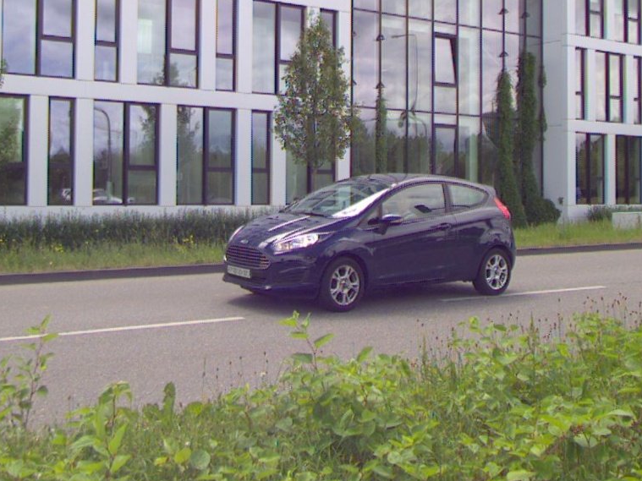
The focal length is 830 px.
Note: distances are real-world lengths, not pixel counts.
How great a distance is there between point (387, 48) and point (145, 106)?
1283 cm

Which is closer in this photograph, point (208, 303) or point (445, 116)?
point (208, 303)

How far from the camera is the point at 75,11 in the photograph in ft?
75.4

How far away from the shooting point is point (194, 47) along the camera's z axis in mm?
25520

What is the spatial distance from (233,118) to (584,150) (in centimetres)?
1786

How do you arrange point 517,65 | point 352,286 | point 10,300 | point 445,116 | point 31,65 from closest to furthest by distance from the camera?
point 10,300 < point 352,286 < point 31,65 < point 445,116 < point 517,65

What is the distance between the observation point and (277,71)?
74.7 feet

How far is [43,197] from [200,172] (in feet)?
16.8

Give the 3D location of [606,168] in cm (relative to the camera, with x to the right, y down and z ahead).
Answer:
(1252, -311, 3796)

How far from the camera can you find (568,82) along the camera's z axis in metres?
36.1

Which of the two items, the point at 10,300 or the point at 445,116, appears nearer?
the point at 10,300

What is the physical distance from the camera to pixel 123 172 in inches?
959

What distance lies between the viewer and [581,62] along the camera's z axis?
36.7 m

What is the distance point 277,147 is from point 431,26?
9885 mm

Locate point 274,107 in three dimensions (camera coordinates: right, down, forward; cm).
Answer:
(-156, -423, 2726)

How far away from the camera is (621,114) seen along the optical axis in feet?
126

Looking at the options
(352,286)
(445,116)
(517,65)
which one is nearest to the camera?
(352,286)

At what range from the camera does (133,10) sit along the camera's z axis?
24133 millimetres

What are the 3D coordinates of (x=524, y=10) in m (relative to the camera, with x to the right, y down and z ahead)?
(9.00, -9.88, 37.37)

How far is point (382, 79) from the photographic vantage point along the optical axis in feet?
103

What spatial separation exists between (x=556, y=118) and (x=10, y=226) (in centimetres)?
2399

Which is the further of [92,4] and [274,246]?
[92,4]

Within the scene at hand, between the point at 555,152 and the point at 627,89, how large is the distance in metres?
5.38
